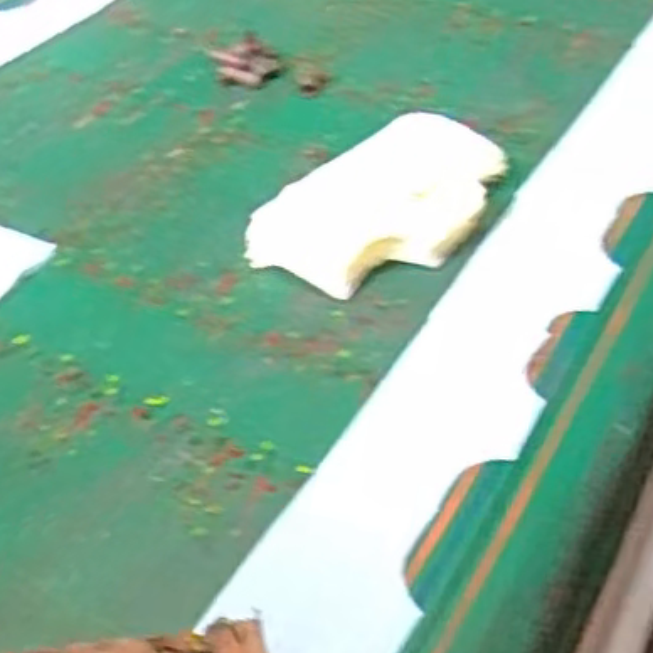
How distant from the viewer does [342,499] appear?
84.1 centimetres

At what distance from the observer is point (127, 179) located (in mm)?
1244

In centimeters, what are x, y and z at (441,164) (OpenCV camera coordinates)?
(13.1, -18.6, 118.5)

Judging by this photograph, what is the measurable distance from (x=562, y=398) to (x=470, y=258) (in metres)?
0.243

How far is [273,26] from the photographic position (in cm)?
170.4

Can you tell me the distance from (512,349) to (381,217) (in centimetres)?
21.7

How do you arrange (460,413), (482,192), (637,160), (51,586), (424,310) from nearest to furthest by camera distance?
(51,586) → (460,413) → (424,310) → (482,192) → (637,160)

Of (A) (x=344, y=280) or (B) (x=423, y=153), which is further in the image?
(B) (x=423, y=153)

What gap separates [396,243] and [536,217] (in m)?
0.222

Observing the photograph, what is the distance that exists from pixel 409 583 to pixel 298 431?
0.602 feet

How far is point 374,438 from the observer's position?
896 millimetres

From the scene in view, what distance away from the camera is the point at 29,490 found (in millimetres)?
825

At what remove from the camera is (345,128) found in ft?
4.441

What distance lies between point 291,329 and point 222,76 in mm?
585

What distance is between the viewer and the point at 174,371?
0.957 meters

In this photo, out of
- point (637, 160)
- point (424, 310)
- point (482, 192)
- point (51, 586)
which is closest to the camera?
point (51, 586)

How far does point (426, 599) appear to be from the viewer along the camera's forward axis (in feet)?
2.518

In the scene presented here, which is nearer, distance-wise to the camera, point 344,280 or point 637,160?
point 344,280

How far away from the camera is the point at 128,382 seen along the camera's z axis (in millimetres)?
936

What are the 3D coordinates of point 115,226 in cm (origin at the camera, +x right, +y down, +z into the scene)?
(-24.8, -11.8, 115.3)

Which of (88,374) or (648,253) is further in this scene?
(648,253)

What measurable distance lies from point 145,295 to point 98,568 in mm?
361

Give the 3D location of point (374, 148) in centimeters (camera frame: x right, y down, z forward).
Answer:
(5.5, -21.0, 121.0)
